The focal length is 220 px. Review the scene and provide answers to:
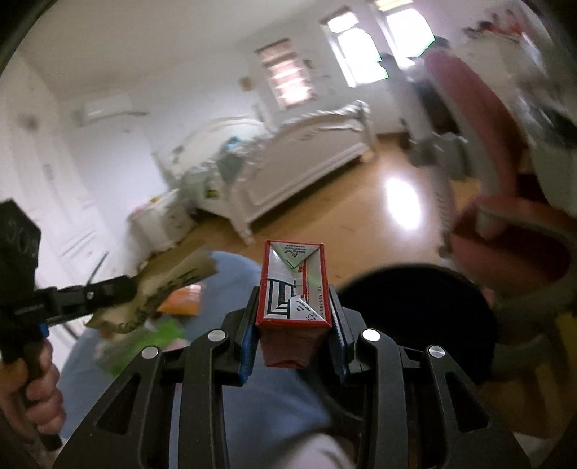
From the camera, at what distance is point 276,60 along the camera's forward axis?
3197 millimetres

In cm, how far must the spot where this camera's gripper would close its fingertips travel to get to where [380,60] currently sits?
64.9

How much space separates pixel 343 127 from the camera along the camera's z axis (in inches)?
82.79

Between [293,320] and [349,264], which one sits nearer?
[293,320]

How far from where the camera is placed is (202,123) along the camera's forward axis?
3.131m

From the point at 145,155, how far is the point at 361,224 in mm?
3154

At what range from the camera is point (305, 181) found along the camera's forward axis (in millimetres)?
1956

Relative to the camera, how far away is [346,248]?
1.233 meters

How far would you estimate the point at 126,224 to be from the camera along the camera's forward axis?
2.274 metres

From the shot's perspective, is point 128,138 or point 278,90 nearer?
point 128,138

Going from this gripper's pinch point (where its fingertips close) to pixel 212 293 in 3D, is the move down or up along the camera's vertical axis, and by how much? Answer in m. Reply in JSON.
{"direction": "down", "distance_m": 0.038}

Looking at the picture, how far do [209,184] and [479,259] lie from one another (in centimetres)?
203.1

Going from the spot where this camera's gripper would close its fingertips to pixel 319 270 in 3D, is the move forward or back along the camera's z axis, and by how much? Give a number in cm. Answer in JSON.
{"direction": "back", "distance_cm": 2.3}

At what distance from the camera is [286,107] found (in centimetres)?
371.5

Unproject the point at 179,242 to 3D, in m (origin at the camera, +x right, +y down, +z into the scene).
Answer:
(-1.388, 0.037, 2.566)

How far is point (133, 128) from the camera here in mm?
2436

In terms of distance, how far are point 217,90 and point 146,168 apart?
72.37 inches

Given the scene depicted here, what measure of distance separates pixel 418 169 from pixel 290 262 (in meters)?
2.121

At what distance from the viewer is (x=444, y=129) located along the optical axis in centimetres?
175.6

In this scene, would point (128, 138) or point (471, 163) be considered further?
point (128, 138)

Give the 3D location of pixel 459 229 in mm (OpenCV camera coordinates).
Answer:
(403, -26, 421)

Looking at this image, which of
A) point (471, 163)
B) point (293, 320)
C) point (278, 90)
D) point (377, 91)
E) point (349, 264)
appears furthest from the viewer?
point (278, 90)

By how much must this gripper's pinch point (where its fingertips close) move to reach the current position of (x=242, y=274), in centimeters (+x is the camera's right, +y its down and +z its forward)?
(-6.9, 1.2, 18.1)

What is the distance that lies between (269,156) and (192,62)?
10.093 feet

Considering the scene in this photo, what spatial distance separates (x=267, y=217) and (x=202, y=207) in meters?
0.965

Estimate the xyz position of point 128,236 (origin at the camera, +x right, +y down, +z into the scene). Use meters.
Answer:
(-2.031, -0.044, 2.261)

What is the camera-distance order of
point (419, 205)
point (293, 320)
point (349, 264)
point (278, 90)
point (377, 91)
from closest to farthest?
point (293, 320)
point (349, 264)
point (419, 205)
point (377, 91)
point (278, 90)
